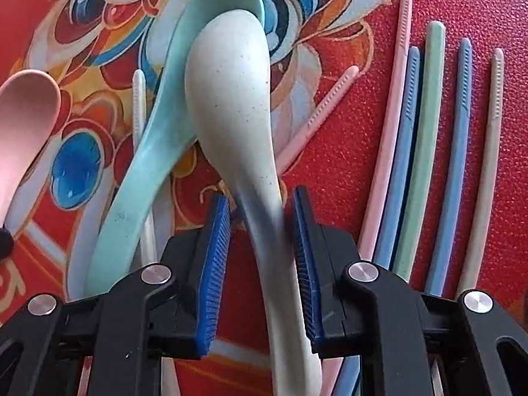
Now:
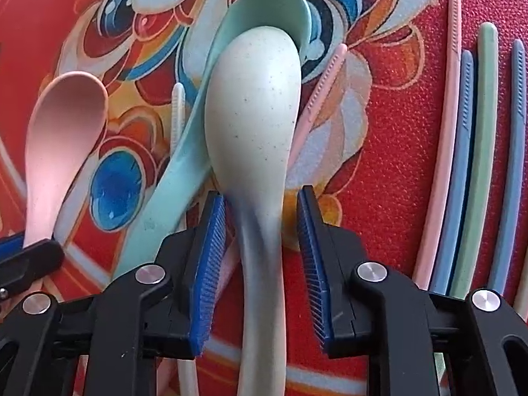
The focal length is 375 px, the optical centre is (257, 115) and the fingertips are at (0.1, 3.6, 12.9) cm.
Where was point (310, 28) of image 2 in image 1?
[264, 22]
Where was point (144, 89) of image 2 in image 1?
[108, 74]
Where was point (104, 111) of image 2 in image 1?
[59, 102]
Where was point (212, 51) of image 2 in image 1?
[173, 40]
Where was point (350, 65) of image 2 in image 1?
[301, 57]
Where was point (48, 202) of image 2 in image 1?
[1, 192]
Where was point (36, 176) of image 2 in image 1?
out of view
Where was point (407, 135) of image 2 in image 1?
[353, 124]
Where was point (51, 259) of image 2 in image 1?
[3, 246]
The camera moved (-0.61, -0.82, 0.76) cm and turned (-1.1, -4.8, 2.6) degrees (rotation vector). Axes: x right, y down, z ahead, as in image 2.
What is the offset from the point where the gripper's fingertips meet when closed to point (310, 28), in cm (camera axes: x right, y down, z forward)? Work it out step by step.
Match in image 1: (264, 22)
Lens distortion: small
Corrected for the turn = (264, 22) rotated by (1.1, 4.8, -2.6) degrees = (291, 13)
Shift in x = 291 - 310 = -19 px
Pixels from centre = 291 - 257 = 34 px
Depth = (focal length * move right - pixels from centre * move ahead) / shift = (375 * (-0.61) - 34 * 0.76) / (-19) = (-228.75 - 25.84) / (-19) = -254.59 / (-19) = 13.4 cm
Right of the camera = (x - centre x) * depth / focal length = (310 - 257) * 13.4 / 375 = 1.9 cm
Down from the camera = (y - centre y) * depth / focal length = (28 - 115) * 13.4 / 375 = -3.1 cm
From the fingertips = (right, down, depth) - fingertips = (1.9, -3.1, 13.4) - (0.1, 3.6, 12.9) = (1.8, -6.7, 0.5) cm
Between the fingers? no
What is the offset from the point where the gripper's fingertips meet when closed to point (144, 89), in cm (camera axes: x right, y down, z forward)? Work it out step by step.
Match in image 1: (108, 74)
Lens distortion: too large to triangulate
Depth: about 17.3 cm
Right of the camera: about -5.4 cm
Down from the camera: about -1.2 cm
From the fingertips = (right, down, depth) - fingertips = (-5.4, -1.2, 17.3) - (0.1, 3.6, 12.9) = (-5.5, -4.8, 4.4) cm
Between the fingers? no
